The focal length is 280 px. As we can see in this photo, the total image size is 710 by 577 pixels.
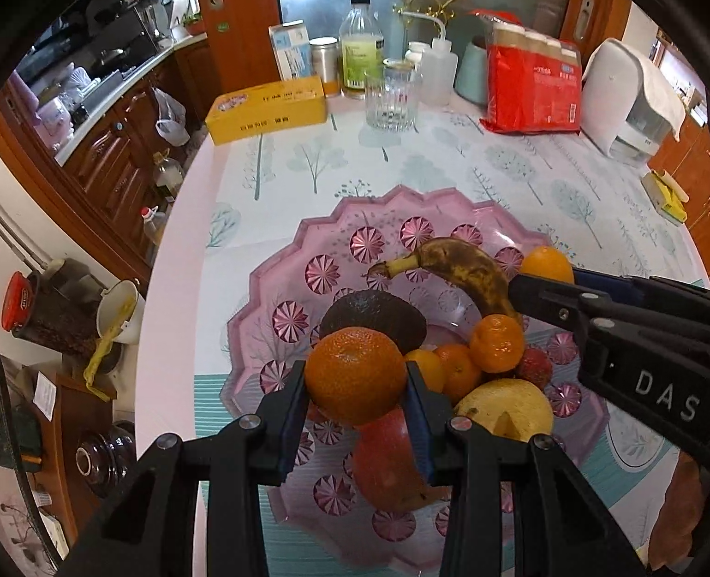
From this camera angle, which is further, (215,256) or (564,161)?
(564,161)

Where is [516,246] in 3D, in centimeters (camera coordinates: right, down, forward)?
(13.6, -3.6, 20.9)

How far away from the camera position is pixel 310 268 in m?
0.21

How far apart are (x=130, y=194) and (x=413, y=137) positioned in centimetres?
126.1

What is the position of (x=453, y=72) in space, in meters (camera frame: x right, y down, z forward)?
(0.168, -0.370, 0.359)

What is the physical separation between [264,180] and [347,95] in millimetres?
249

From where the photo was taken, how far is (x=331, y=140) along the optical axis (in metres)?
0.36

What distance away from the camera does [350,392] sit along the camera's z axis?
9.8 centimetres

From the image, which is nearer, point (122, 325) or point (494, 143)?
point (494, 143)

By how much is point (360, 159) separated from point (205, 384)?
1.014ft

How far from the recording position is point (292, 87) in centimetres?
35.8

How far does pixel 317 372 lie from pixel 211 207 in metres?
0.29

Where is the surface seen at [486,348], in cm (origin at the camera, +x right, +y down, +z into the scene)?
(8.5, 3.8, 16.6)

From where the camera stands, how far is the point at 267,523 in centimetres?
16.2

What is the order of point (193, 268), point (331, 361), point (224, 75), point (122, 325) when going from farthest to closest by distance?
point (122, 325) > point (224, 75) > point (193, 268) > point (331, 361)

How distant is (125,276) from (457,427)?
128.0cm

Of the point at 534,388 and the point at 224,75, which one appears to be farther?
the point at 224,75

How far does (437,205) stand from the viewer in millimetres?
219

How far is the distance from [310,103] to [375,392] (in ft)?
1.31

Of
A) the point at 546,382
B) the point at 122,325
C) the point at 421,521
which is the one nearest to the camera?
the point at 421,521

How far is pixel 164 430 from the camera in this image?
193mm

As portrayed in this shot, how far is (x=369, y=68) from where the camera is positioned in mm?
352

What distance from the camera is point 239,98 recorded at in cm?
35.3
